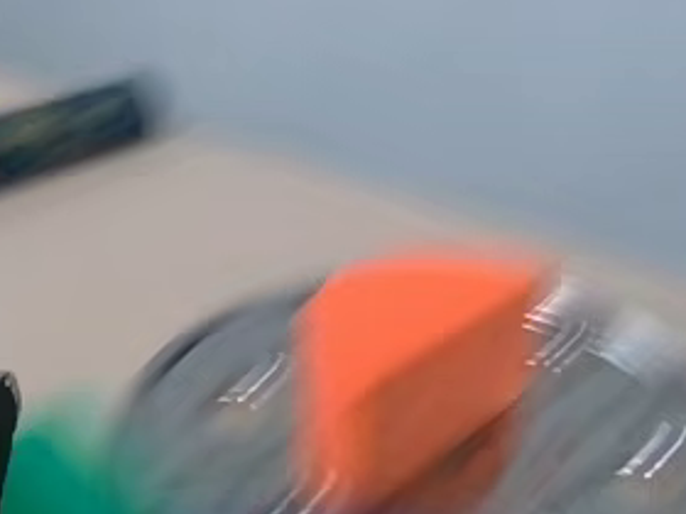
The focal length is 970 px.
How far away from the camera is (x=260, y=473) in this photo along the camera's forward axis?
286 millimetres

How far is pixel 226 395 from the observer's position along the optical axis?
0.324m

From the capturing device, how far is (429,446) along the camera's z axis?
25.8 cm

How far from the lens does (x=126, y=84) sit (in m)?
0.580

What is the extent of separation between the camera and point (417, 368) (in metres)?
0.241

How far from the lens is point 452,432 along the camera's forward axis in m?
0.265

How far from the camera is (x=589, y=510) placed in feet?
0.896

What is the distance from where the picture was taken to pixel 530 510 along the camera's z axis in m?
0.270

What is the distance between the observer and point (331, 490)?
252 mm
